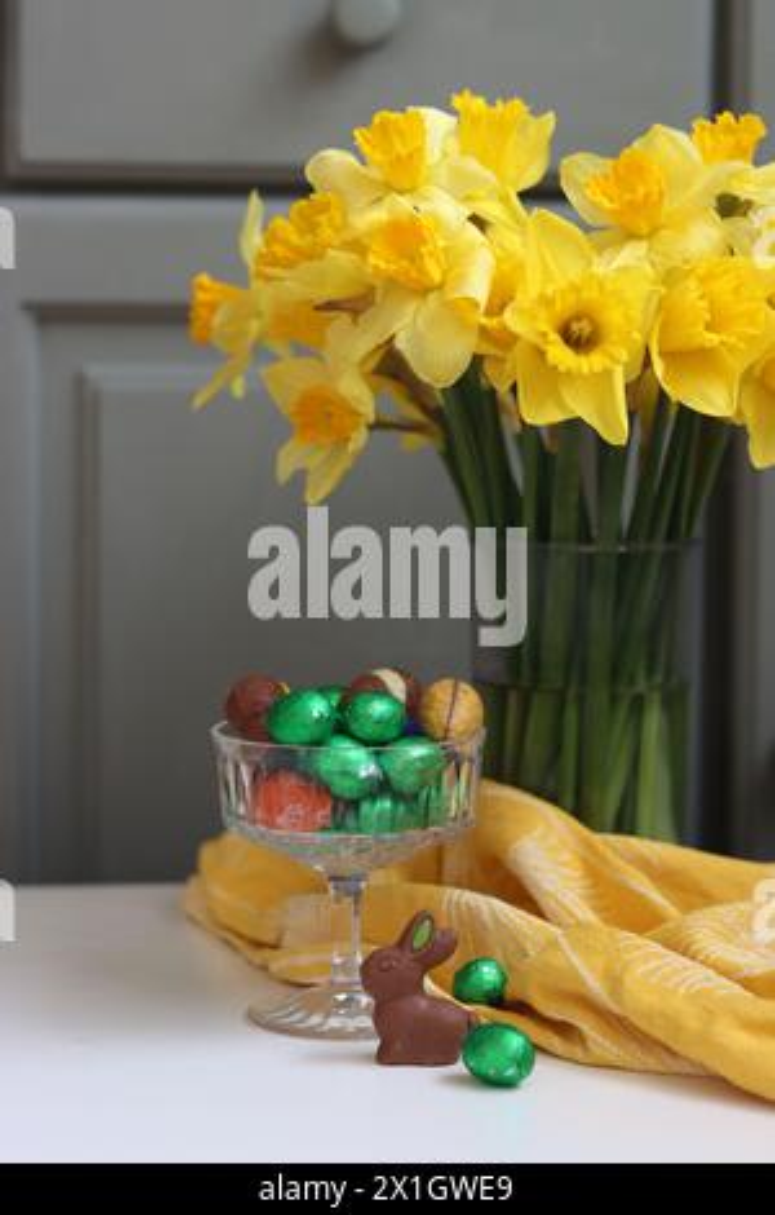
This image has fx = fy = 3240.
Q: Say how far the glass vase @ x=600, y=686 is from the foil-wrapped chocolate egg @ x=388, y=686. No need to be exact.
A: Around 0.1 meters.
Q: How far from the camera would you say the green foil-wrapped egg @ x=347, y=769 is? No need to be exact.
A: I'd say 1.2 meters.
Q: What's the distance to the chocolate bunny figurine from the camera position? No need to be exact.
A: Roughly 1.2 meters from the viewpoint.
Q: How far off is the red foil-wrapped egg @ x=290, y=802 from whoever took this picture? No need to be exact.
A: Roughly 1.2 meters.
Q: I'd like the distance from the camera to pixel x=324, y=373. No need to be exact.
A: Approximately 1.3 meters.
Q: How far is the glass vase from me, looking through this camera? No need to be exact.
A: I'd estimate 1.3 meters.
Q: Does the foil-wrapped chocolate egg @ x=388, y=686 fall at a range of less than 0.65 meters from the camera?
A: No.
